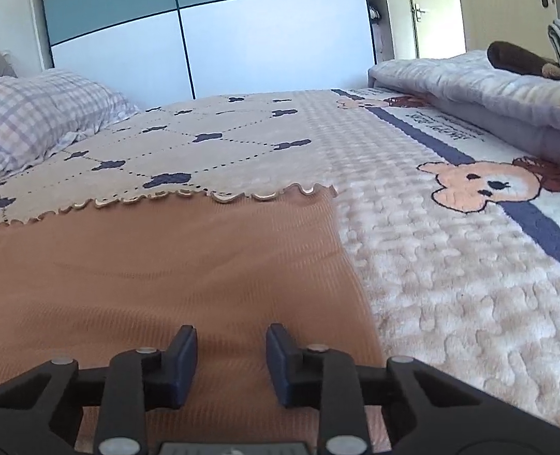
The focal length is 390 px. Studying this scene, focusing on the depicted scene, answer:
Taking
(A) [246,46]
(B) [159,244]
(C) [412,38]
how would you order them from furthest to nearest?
(C) [412,38] → (A) [246,46] → (B) [159,244]

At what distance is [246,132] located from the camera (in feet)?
2.337

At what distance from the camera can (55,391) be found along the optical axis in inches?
2.58

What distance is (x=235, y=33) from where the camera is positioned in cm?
160.2

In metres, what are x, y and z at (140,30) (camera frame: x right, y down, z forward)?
(-0.641, -0.955, 1.588)

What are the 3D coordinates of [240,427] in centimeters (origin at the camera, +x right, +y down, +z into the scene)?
(-1.1, 6.1, 10.7)

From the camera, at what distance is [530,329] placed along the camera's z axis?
0.160m

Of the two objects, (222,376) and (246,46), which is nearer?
(222,376)

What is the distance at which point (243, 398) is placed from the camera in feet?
0.380

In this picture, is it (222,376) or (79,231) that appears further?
(79,231)

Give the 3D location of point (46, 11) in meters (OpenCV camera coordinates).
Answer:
(-1.168, -1.160, 1.505)

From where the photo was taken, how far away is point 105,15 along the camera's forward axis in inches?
60.83

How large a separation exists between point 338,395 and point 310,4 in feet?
5.937

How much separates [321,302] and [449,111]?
0.650m

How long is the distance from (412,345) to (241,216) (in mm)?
141

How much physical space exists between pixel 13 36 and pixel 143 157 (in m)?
1.469

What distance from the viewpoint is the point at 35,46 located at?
1528 mm

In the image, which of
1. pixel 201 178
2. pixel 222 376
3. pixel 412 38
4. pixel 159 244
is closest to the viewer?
pixel 222 376

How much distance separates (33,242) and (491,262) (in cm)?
33.4

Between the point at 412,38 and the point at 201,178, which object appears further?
the point at 412,38

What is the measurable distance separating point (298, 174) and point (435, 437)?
1.222 feet

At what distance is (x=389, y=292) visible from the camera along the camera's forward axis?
0.207 meters

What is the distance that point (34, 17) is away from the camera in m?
1.490
